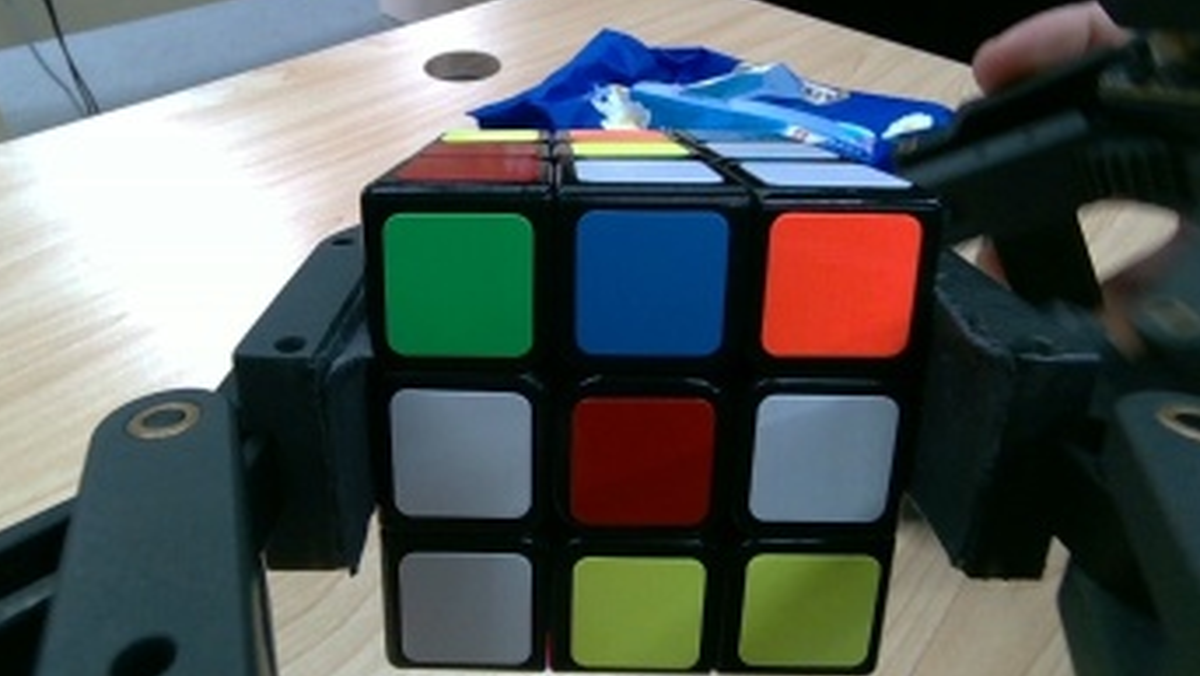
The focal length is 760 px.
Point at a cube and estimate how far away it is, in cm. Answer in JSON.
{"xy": [638, 422], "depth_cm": 8.0}
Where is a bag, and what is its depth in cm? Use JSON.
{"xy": [697, 106], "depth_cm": 33.5}
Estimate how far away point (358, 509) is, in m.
0.079
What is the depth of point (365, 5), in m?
2.291
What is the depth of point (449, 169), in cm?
8.1
